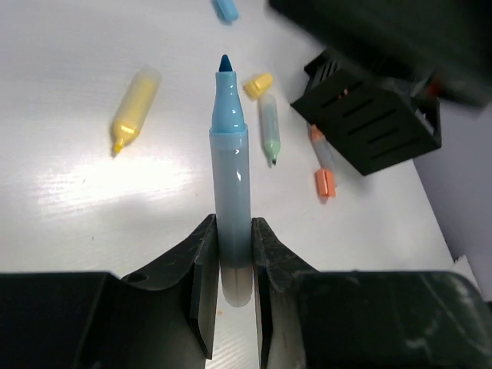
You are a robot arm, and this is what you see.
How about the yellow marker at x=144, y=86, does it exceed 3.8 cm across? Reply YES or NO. NO
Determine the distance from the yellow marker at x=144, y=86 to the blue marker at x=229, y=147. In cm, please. 23.0 cm
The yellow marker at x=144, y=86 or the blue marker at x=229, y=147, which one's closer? the blue marker
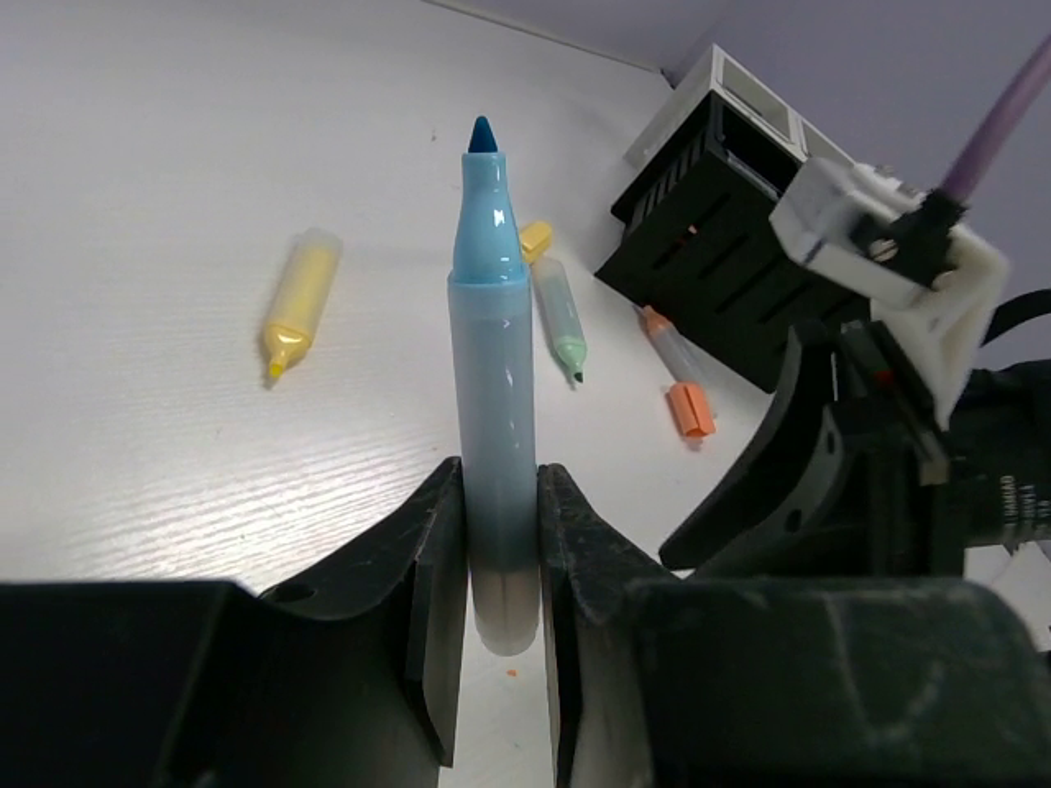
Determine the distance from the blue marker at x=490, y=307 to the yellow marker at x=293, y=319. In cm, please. 23.8 cm
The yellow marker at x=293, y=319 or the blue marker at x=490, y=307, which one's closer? the blue marker
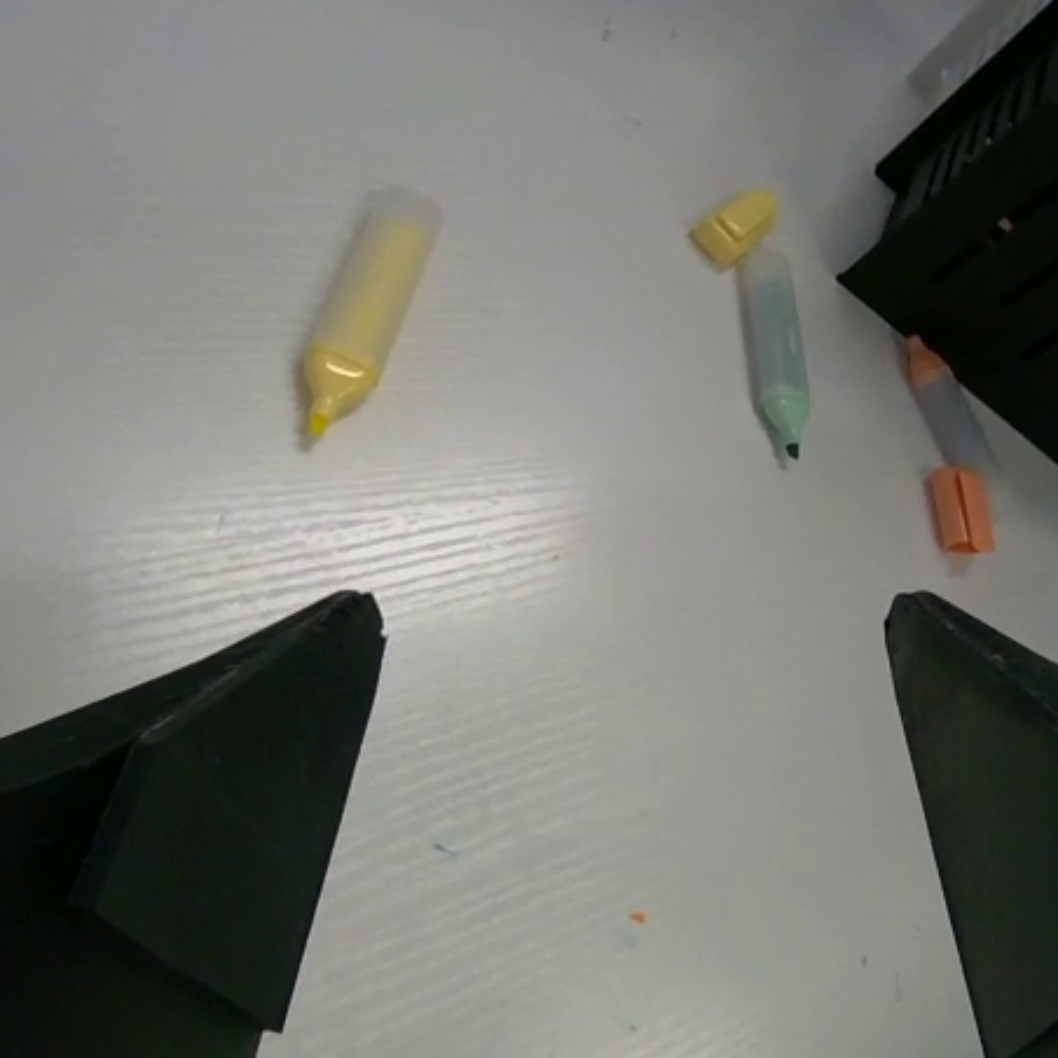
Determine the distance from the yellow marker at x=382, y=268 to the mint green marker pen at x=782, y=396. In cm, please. 16.9 cm
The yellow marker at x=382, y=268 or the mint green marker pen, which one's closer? the yellow marker
